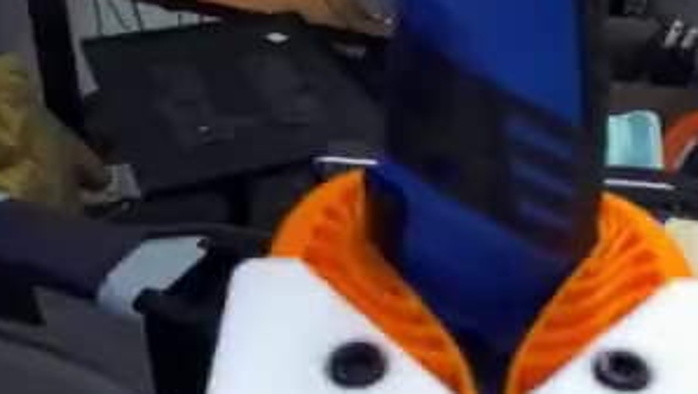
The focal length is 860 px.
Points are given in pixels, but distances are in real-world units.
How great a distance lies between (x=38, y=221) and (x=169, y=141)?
0.429m

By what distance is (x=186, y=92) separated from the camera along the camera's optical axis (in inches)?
37.38

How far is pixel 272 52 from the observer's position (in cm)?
104.0

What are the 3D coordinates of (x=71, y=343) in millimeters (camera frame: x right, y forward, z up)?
(-125, 421, -66)

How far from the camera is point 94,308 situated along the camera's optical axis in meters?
0.402

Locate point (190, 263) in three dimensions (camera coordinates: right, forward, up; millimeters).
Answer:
(-70, 405, -29)

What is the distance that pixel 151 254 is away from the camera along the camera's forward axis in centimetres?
41.2

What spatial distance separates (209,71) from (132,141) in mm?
167

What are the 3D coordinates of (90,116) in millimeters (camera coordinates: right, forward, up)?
(-700, 2460, 227)

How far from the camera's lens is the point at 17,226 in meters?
0.434

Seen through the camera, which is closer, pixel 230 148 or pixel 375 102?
pixel 230 148

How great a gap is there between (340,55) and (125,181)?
125.6 cm

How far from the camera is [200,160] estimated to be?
0.830 meters

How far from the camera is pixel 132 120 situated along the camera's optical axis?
35.43 inches

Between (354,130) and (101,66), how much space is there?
31.8cm

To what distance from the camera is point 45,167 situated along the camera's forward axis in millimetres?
1663

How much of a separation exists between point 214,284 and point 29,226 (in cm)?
9.8

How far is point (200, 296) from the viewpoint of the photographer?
1.299 feet

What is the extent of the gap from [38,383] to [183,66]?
0.609 meters
